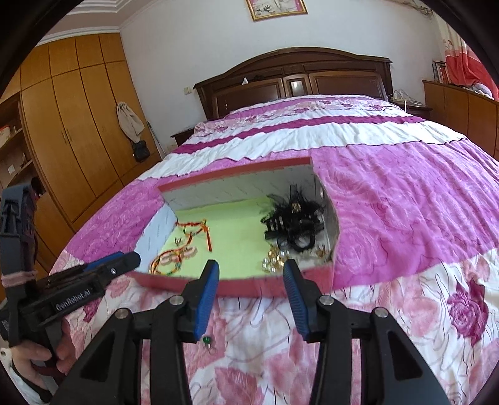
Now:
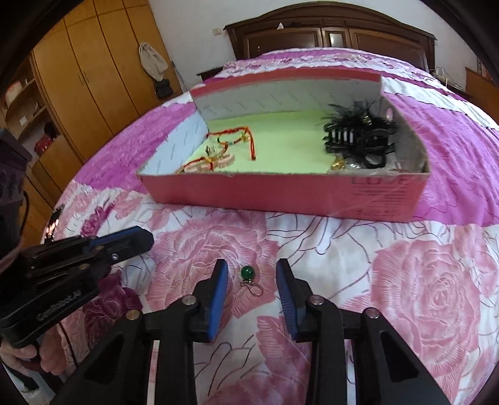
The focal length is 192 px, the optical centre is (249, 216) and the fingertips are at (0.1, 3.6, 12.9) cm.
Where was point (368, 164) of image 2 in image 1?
[297, 247]
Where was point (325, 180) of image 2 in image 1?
[256, 279]
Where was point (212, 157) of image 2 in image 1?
[180, 249]
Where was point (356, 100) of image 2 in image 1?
[291, 184]
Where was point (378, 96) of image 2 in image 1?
[312, 176]
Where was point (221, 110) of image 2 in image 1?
[185, 202]
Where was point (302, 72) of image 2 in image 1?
[244, 168]
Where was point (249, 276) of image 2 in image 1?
[209, 342]
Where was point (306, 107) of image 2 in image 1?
[252, 195]
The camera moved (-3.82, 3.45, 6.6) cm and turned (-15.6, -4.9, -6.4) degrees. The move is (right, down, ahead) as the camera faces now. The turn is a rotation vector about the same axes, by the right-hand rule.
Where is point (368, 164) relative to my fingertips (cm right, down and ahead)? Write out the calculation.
Same point in image 1: (297, 247)
Lens distortion: too large to triangulate
Estimated depth ≈ 15.2 cm
Right of the camera ≈ 11.3 cm
Down from the camera ≈ -5.0 cm
From the fingertips = (right, down, depth) − fingertips = (11.3, -5.0, 15.2) − (0.1, 3.6, 12.9) = (11.2, -8.6, 2.3) cm
Is that point where the fingertips would close? no
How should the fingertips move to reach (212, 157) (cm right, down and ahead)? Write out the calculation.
Same point in image 1: (180, 249)
Lens distortion: too large to triangulate
Estimated depth ≈ 21.8 cm
Right of the camera ≈ -4.5 cm
Down from the camera ≈ -7.0 cm
From the fingertips = (right, down, depth) − fingertips = (-4.5, -7.0, 21.8) − (0.1, 3.6, 12.9) = (-4.6, -10.6, 8.9) cm
Is that point where the fingertips would close? no
